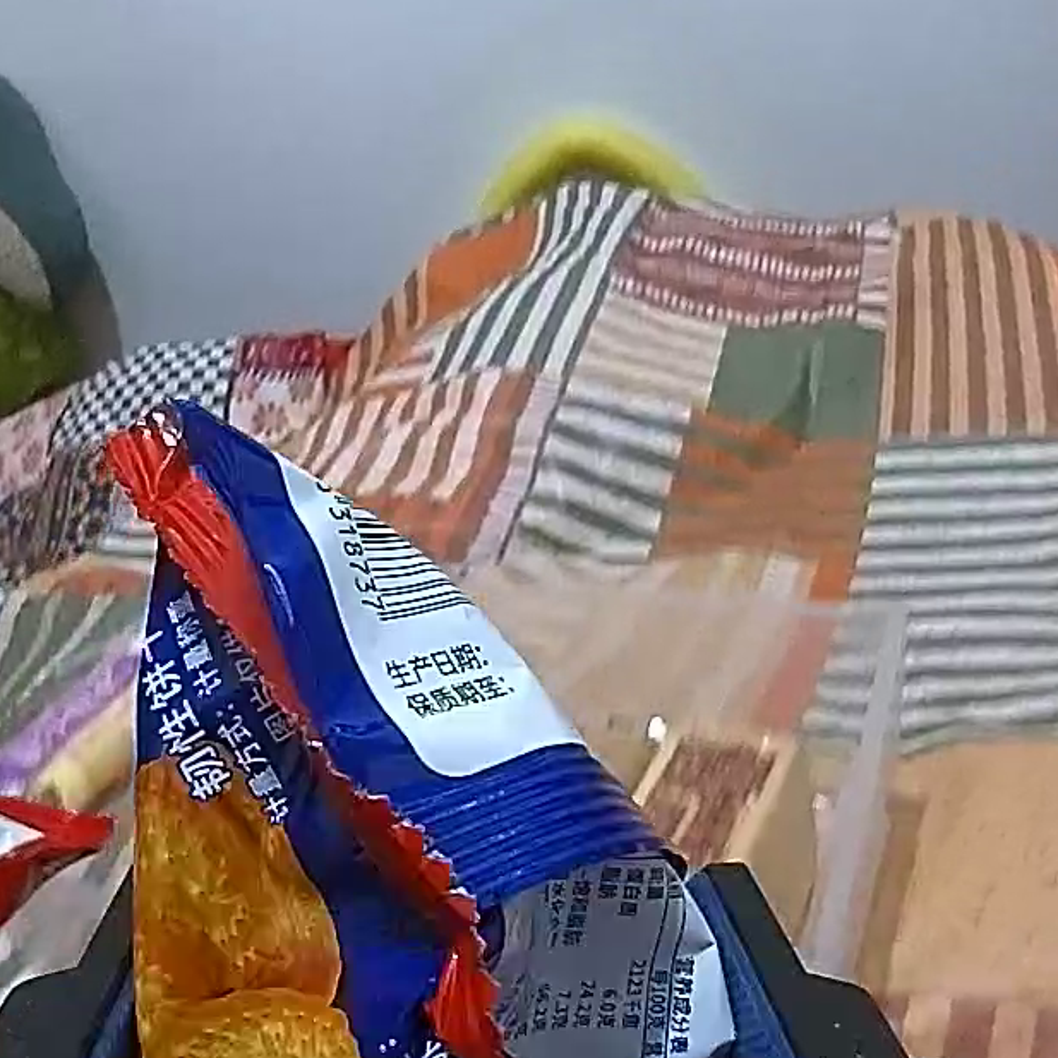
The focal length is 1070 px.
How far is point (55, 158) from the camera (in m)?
1.679
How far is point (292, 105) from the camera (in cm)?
153.0
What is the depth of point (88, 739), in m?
0.295
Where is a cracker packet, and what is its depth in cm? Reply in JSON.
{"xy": [429, 974], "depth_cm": 8.5}
